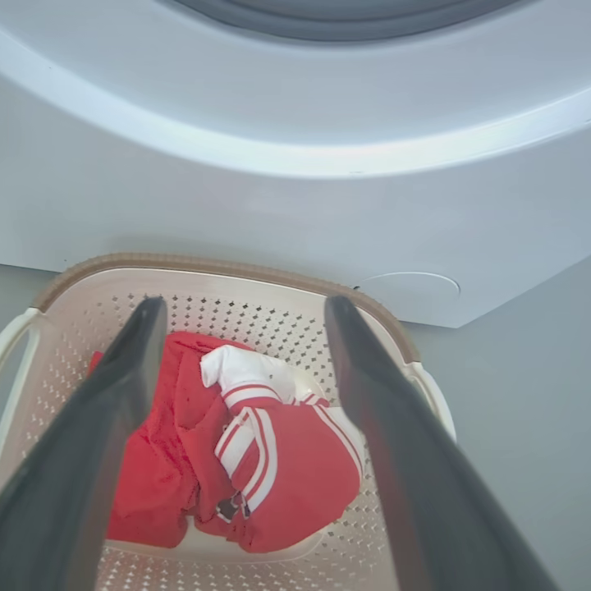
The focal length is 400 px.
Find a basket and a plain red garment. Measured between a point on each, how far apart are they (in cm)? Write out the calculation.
Basket: at (245, 304), depth ≈ 36.6 cm
Plain red garment: at (173, 483), depth ≈ 30.2 cm
Gap in the image plane ≈ 14.2 cm
Depth gap = 36.6 - 30.2 = 6.4 cm
Straight-line distance = √(gap in the image plane² + depth gap²) = √(14.2² + 6.4²) = 15.6 cm
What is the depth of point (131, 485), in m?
0.306
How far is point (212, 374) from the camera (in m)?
0.367
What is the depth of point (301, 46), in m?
0.218
